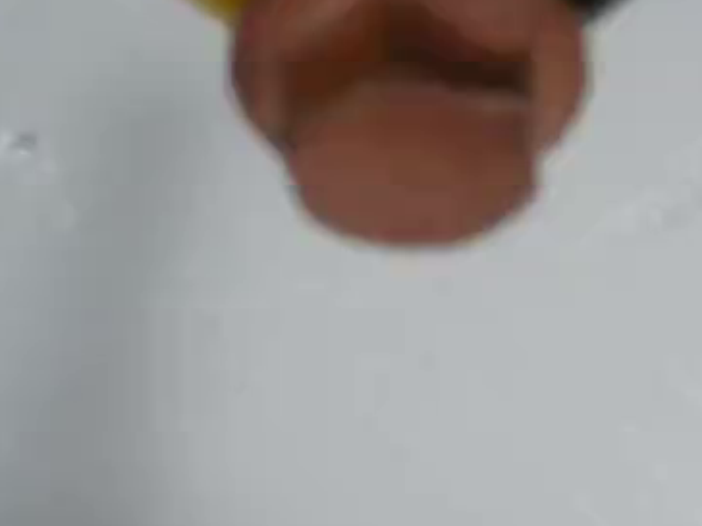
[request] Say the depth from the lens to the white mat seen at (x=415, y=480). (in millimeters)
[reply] 195 mm
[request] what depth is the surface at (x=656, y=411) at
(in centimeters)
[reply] 18 cm
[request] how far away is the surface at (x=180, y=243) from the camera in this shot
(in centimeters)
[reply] 17 cm
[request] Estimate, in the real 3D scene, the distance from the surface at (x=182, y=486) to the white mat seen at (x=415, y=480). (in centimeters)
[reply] 5 cm
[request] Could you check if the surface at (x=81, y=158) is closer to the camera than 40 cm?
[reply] yes
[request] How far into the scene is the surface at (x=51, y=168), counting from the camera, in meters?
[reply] 0.17 m
